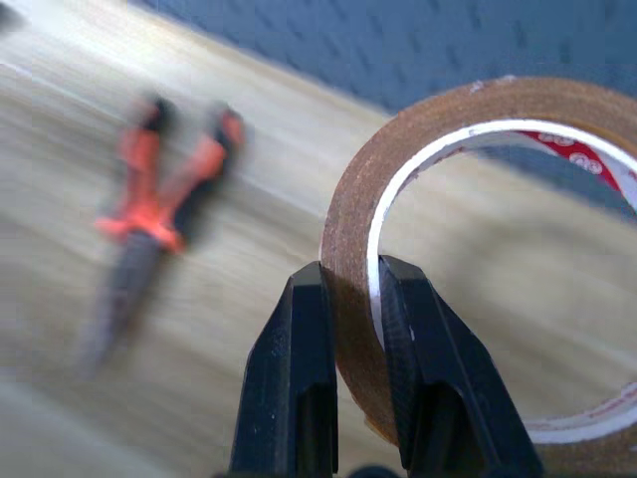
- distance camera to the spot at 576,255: 24.3 centimeters
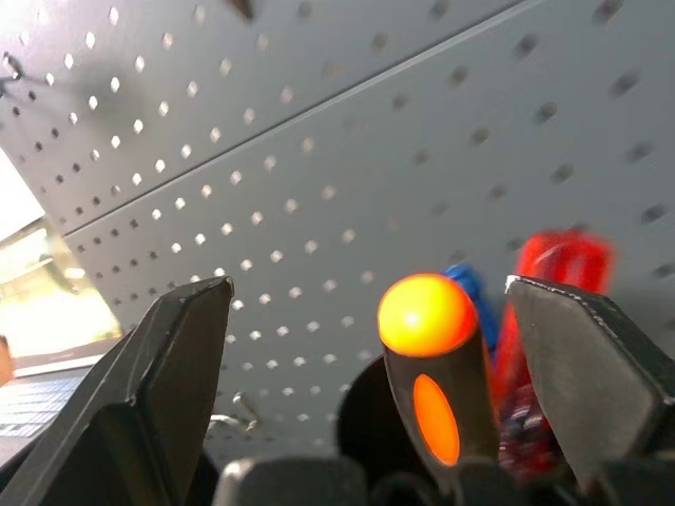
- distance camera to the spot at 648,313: 16.6 centimeters
